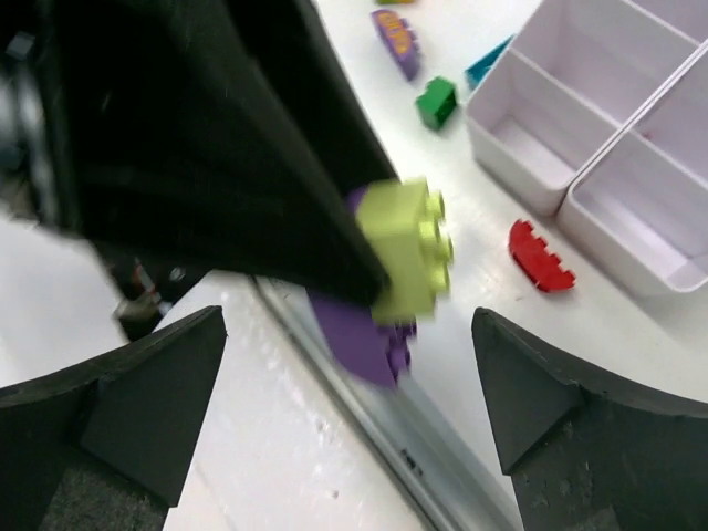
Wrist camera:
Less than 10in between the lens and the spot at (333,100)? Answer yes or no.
Yes

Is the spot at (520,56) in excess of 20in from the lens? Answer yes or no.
No

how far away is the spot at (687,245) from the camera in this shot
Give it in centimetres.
30.3cm

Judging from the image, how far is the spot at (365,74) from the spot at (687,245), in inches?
12.2in

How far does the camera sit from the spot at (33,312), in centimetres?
49.9cm

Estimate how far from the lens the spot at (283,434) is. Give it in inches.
15.0in

